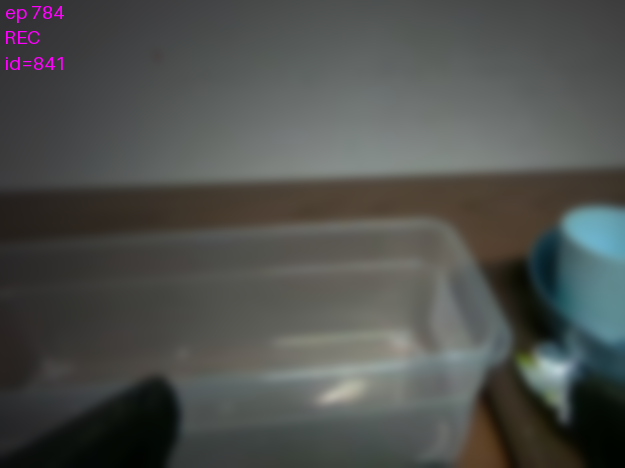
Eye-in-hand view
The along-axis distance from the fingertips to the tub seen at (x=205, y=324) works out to 0.192 m.
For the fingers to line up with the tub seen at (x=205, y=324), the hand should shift 0.121 m to the left.
